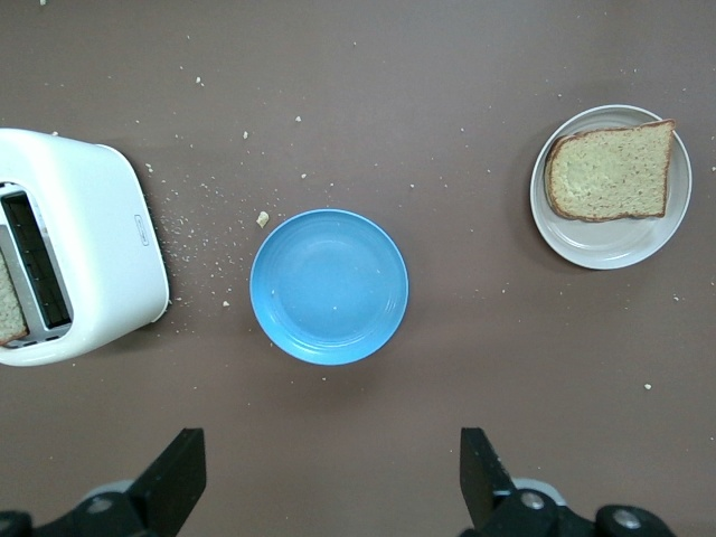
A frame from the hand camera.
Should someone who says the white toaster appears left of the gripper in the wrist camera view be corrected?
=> no
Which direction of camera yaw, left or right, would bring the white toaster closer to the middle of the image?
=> left
